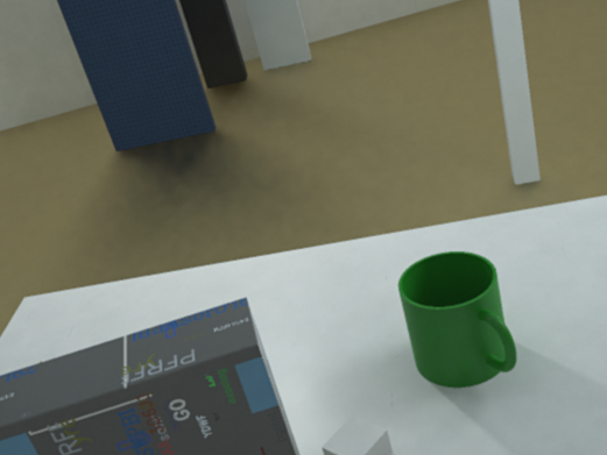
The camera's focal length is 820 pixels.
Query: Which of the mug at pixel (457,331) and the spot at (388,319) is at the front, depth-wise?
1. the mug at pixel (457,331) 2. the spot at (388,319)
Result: 1
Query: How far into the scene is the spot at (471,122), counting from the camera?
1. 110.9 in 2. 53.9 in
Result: 1
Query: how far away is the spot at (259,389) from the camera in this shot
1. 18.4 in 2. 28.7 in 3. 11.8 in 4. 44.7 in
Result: 1
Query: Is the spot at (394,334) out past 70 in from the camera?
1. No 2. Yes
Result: 1
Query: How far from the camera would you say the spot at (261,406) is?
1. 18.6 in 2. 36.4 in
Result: 1
